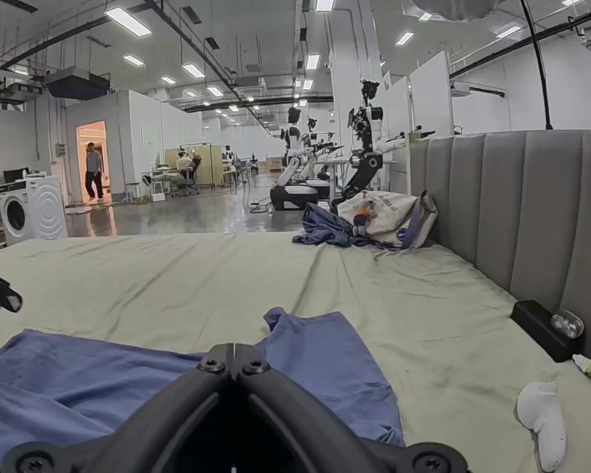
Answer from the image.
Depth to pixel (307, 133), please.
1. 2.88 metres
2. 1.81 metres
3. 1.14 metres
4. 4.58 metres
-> 4
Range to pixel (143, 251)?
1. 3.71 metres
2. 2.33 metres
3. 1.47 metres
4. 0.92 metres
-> 4
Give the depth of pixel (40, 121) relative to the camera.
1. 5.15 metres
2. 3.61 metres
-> 1
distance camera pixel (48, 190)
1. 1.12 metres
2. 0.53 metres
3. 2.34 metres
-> 3
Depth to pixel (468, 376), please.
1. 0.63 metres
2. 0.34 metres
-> 2
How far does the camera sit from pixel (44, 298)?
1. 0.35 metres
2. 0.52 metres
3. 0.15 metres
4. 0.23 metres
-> 2
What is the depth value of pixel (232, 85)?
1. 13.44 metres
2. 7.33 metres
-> 2
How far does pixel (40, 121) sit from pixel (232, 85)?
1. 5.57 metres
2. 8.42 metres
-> 1
